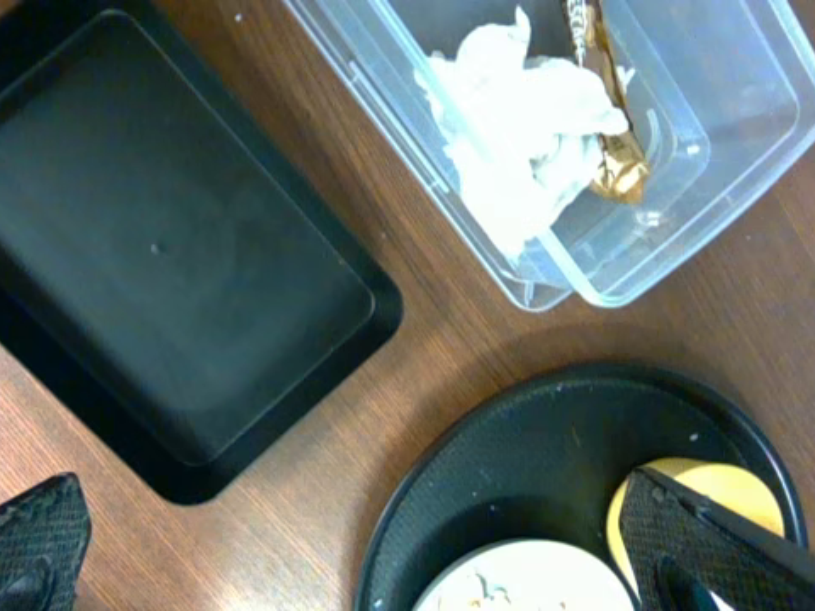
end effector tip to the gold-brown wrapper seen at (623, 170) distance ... 35 cm
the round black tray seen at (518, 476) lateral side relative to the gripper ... Right
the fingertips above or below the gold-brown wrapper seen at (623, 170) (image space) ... Below
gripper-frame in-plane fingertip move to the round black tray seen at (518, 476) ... Right by 11 cm, then down by 21 cm
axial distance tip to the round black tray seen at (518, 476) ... 23 cm
